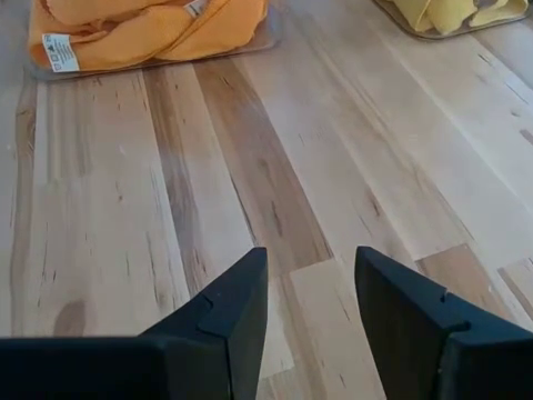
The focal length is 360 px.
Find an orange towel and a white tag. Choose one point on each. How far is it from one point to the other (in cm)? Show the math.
Orange towel: at (126, 32), depth: about 29.3 cm
White tag: at (57, 42), depth: about 29.0 cm
Gap in the image plane: about 5.6 cm
Depth gap = 29.3 - 29.0 = 0.3 cm
Total distance = sqrt(gap in the image plane^2 + depth gap^2) = sqrt(5.6^2 + 0.3^2) = 5.6 cm
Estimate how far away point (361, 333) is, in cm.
19.6
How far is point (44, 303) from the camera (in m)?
0.204
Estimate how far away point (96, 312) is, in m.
0.201
